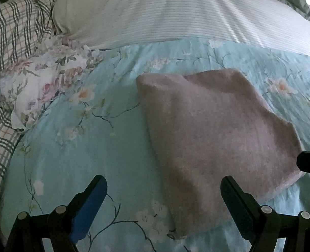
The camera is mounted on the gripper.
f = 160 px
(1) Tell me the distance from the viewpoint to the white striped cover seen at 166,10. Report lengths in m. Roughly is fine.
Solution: 0.44m
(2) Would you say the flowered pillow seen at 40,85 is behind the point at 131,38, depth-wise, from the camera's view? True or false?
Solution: false
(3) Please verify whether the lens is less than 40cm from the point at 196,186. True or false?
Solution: true
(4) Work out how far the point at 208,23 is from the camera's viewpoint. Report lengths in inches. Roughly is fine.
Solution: 18in
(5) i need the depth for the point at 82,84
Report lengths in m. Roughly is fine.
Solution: 0.45m
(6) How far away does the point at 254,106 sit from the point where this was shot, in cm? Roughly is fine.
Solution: 23cm
